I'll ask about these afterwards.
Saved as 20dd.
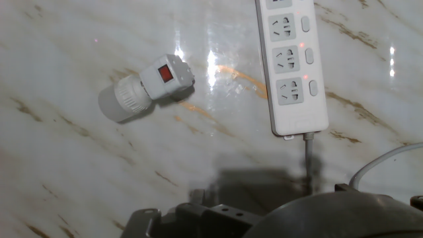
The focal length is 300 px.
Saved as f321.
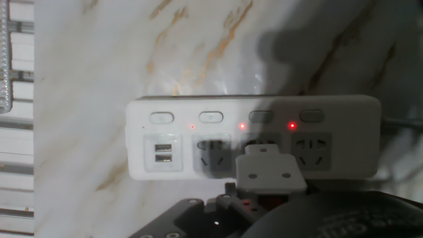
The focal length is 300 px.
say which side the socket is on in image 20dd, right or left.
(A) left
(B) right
B
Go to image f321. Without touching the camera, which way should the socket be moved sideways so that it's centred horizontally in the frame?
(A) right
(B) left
B
